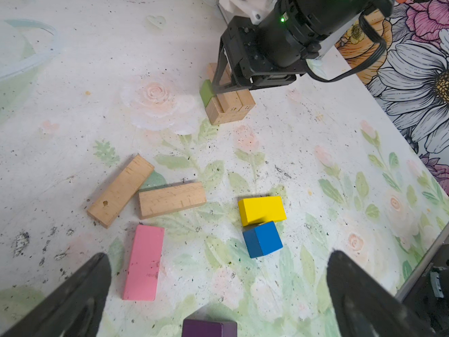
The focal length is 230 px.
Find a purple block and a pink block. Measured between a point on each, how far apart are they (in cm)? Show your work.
Purple block: at (205, 334), depth ≈ 20.8 cm
Pink block: at (141, 285), depth ≈ 21.1 cm
Offset in the image plane ≈ 7.1 cm
Depth offset = 21.1 − 20.8 = 0.3 cm
Straight-line distance = √(offset in the image plane² + depth offset²) = √(7.1² + 0.3²) = 7.1 cm
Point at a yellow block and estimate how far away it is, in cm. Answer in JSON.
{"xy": [261, 209], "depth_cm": 29.8}
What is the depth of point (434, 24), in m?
0.546
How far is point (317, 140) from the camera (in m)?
0.433
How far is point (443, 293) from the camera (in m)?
0.345
